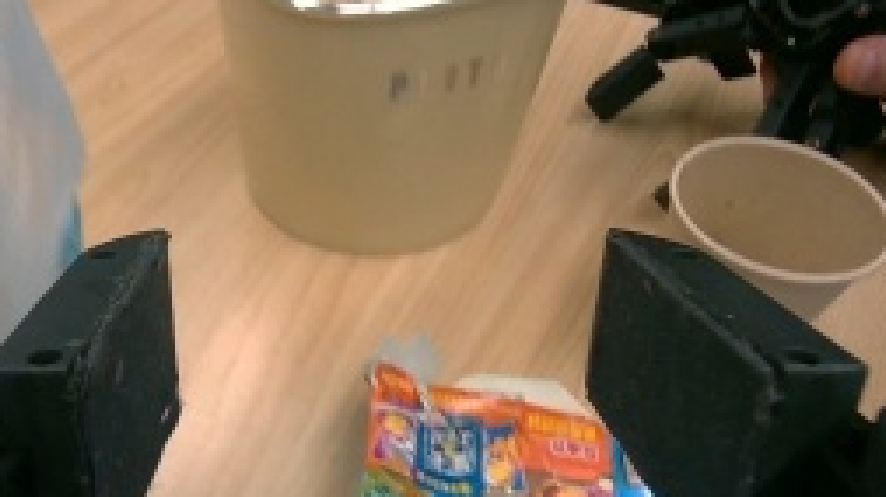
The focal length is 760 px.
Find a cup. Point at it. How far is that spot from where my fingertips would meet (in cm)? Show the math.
Where the fingertips would meet: at (400, 321), depth ≈ 11.2 cm
Cup: at (418, 110), depth ≈ 29.4 cm
Forward = object depth - fingertip depth = 29.4 - 11.2 = 18.2 cm
Right of the fingertips ≈ 2.3 cm
Down from the fingertips ≈ -7.9 cm
Straight-line distance = √(forward² + right² + down²) = √(18.2² + 2.3² + (-7.9)²) = 20.0 cm
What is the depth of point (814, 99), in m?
0.34
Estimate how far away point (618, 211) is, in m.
0.38
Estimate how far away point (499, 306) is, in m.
0.34
